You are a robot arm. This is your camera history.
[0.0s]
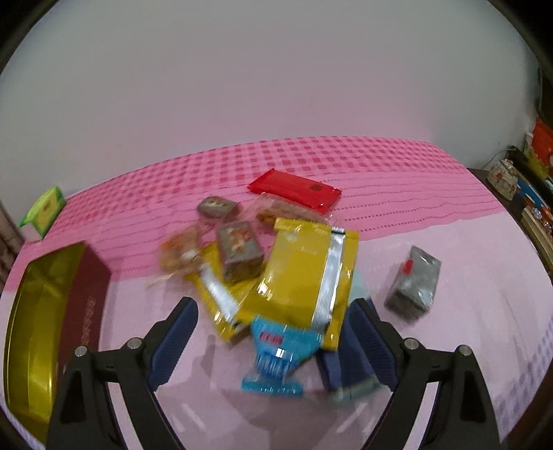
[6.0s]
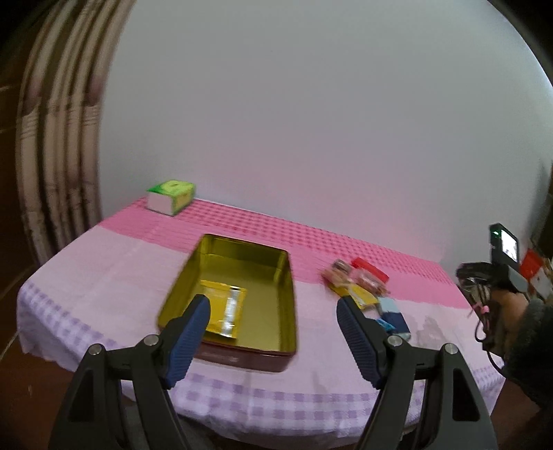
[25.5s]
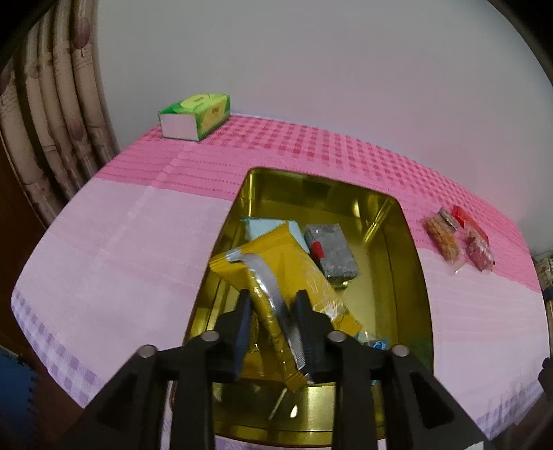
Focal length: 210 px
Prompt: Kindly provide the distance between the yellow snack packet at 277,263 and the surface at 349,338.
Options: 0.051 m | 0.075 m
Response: 0.075 m

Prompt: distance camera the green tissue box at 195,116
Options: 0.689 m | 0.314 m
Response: 0.314 m

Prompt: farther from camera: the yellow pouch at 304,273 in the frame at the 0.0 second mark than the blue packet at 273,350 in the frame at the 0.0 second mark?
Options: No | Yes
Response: Yes

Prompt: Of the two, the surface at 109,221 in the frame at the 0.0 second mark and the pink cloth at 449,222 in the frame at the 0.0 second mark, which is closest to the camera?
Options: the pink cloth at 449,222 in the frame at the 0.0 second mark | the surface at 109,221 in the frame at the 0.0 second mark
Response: the pink cloth at 449,222 in the frame at the 0.0 second mark

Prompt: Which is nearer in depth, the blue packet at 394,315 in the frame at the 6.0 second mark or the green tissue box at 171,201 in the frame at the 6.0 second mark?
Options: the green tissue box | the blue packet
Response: the blue packet

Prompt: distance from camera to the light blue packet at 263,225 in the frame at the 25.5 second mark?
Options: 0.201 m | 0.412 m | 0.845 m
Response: 0.201 m

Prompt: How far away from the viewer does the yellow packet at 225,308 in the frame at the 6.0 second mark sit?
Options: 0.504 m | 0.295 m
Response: 0.295 m

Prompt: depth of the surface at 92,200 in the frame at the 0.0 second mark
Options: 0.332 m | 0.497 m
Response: 0.332 m

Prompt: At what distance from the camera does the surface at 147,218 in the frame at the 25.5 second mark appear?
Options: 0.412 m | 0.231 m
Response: 0.231 m

